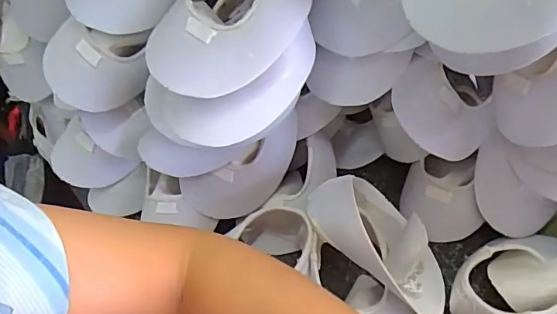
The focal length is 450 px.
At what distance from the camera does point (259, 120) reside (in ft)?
1.153

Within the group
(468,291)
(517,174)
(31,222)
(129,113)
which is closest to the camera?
(31,222)

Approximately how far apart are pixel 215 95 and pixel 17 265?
16.7cm

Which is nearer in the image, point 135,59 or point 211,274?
point 211,274

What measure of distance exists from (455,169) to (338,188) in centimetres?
12.7

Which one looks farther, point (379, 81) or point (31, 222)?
point (379, 81)

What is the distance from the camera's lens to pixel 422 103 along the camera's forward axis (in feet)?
1.349

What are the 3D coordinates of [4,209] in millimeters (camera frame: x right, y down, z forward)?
(-143, 27, 240)

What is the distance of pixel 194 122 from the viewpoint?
0.347m

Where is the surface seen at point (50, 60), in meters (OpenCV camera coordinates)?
(-0.224, -0.095, 0.445)

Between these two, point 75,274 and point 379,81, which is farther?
point 379,81

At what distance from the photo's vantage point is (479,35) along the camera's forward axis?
0.250m

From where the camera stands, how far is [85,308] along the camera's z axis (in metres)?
0.259

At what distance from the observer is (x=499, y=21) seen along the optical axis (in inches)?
9.53

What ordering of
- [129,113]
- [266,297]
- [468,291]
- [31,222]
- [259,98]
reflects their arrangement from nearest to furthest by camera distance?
1. [31,222]
2. [266,297]
3. [259,98]
4. [468,291]
5. [129,113]

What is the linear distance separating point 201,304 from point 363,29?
24.8 centimetres

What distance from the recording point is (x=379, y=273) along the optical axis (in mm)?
381

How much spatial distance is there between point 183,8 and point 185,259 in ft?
0.637

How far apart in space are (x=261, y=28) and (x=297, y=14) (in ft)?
0.097

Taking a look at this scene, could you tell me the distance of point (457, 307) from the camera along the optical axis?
1.264 ft

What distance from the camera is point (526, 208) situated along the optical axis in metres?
0.431

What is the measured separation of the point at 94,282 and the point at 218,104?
0.482 ft

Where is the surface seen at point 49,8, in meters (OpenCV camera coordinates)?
(-0.226, -0.147, 0.446)
